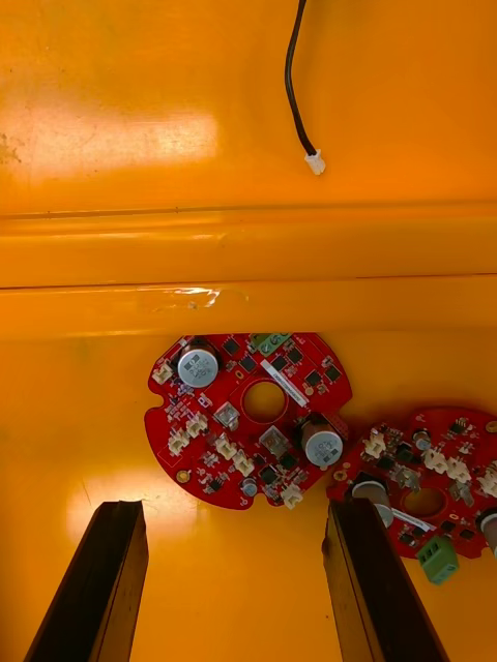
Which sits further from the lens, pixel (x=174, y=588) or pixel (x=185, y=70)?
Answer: Pixel (x=174, y=588)
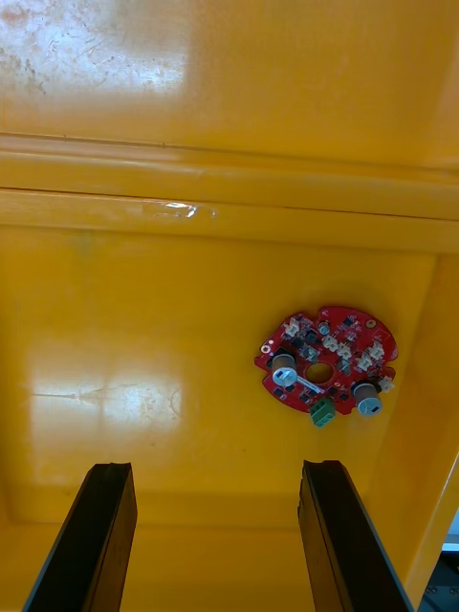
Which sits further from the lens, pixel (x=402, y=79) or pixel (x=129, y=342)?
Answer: Pixel (x=129, y=342)
